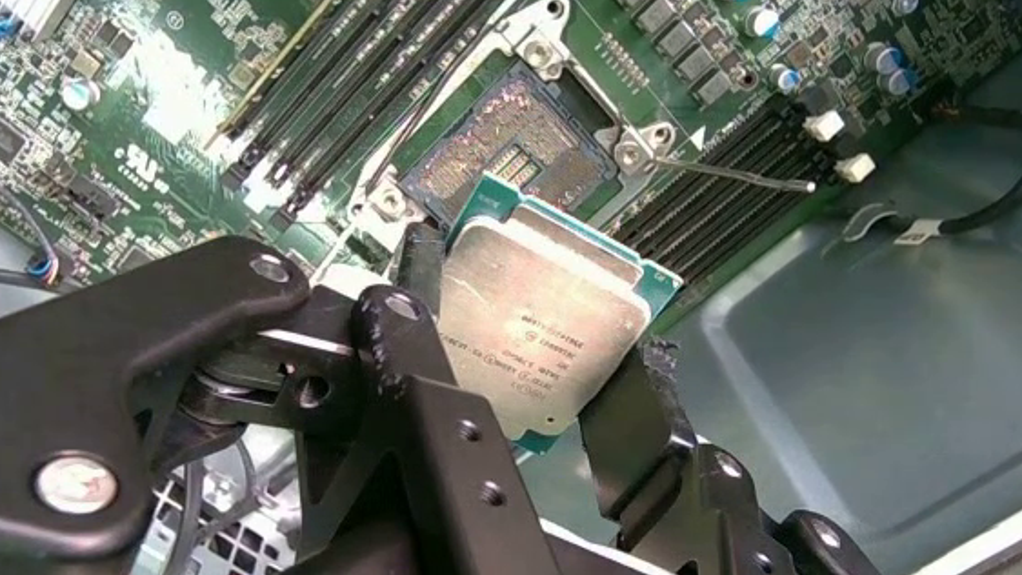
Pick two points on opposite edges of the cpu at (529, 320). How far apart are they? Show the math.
Real size ≈ 4.1 cm
Edge pixels: (442, 270), (614, 369)
Size in the image = √((614 - 442)² + (369 - 270)²) = 198 px
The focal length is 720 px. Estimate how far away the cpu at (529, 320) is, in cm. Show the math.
Depth = focal length · real size / size in the image = 720 · 4.1 / 198 = 14.9 cm
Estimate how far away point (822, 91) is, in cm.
23.7
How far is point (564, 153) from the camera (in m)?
0.25
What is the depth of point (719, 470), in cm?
11.7
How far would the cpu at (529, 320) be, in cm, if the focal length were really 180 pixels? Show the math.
Depth = focal length · real size / size in the image = 180 · 4.1 / 198 = 3.7 cm
